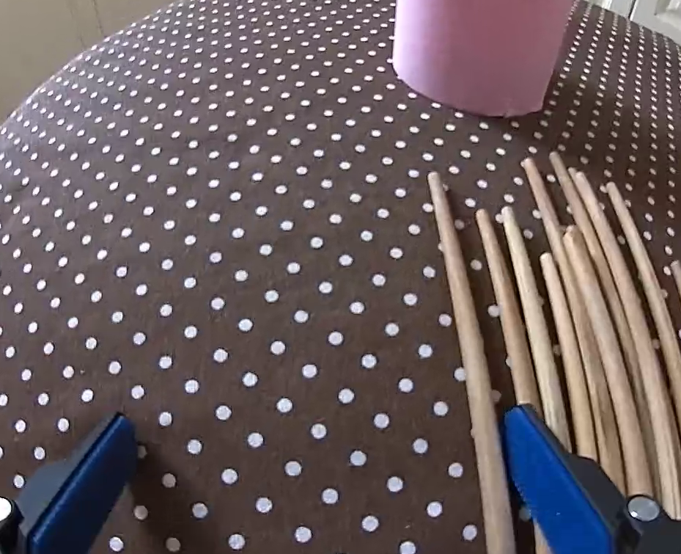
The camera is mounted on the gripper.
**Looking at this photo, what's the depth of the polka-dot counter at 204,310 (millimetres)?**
134 millimetres.

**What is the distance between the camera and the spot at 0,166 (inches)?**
6.9 inches.

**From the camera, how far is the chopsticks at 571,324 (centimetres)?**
12.8 centimetres.

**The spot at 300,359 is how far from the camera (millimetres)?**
125 millimetres.

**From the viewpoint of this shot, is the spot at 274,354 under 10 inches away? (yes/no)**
Yes.

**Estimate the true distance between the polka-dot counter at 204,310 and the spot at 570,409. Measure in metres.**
0.114 metres.

